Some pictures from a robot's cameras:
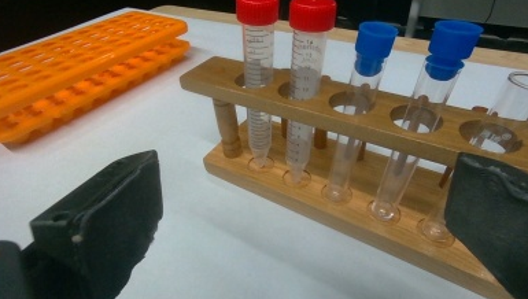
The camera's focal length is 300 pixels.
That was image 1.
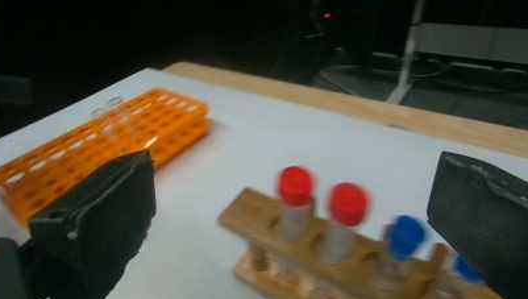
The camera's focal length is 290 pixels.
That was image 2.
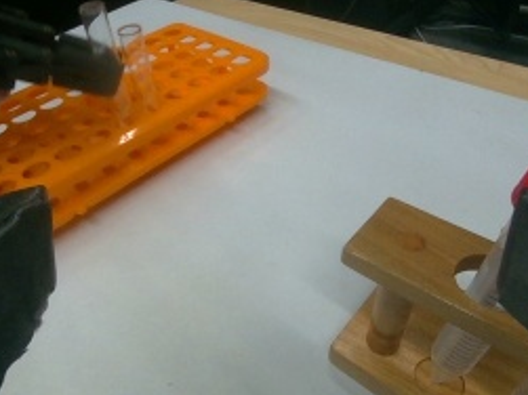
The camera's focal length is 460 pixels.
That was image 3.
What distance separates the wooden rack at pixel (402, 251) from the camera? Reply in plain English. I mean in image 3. The wooden rack at pixel (402, 251) sits 17cm from the camera.
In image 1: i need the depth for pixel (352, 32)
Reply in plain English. From the lens, pixel (352, 32) is about 48cm away.
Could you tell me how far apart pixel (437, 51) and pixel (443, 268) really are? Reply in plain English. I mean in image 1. In the real scene, pixel (437, 51) and pixel (443, 268) are separated by 12cm, point to point.
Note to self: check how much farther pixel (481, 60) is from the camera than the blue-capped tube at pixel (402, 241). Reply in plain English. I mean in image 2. The additional distance from the camera to pixel (481, 60), beyond the blue-capped tube at pixel (402, 241), is 158cm.
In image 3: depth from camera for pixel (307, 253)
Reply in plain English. From the lens, pixel (307, 253) is about 28cm away.
